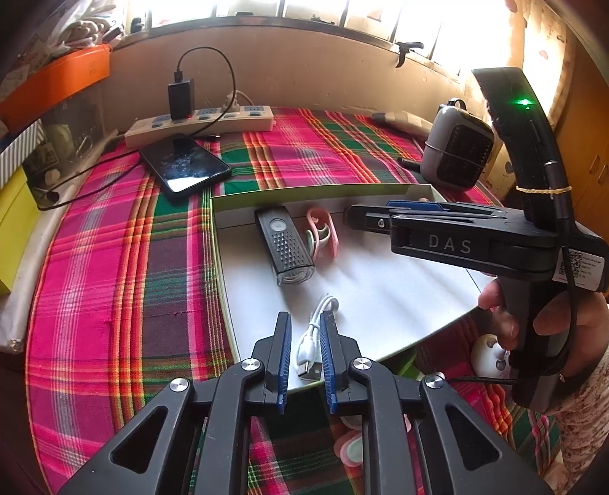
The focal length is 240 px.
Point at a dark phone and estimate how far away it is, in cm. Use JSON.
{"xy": [185, 167], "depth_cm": 23.2}
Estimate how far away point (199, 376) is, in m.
0.122
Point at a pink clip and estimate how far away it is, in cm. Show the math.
Position in the image: (320, 221)
Endpoints: (306, 234), (335, 231)
Span in the image = √((335 − 306)² + (234 − 231)²) = 29 px
Real span ≈ 2.4 cm
Depth = focal length × real span / span in the image = 240 × 2.4 / 29 = 19.9 cm
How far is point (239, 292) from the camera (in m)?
0.160
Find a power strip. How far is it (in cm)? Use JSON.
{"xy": [254, 117], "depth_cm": 31.3}
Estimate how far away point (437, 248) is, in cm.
9.0
